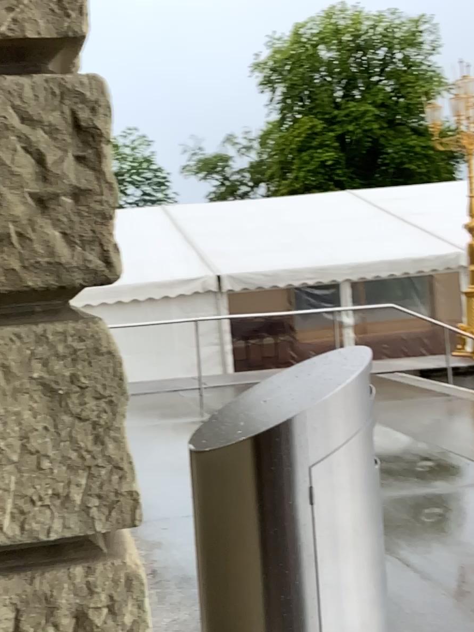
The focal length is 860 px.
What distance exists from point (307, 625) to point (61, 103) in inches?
53.1

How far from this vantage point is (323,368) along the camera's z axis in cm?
226

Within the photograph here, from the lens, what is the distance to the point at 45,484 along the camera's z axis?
1742 mm

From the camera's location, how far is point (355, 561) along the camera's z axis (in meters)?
2.17

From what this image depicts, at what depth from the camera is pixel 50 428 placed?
5.73 ft

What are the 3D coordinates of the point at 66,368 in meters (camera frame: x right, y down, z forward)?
(-0.35, 0.11, 1.75)

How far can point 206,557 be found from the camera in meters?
2.21

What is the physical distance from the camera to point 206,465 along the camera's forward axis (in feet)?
7.22

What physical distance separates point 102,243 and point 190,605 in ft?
9.21

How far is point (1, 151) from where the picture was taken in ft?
5.55

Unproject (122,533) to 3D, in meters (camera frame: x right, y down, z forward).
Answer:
(-0.24, 0.46, 1.81)

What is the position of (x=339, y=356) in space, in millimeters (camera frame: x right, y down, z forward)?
(265, 105, 2255)

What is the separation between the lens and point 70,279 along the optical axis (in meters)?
1.75

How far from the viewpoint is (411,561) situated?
4245 millimetres
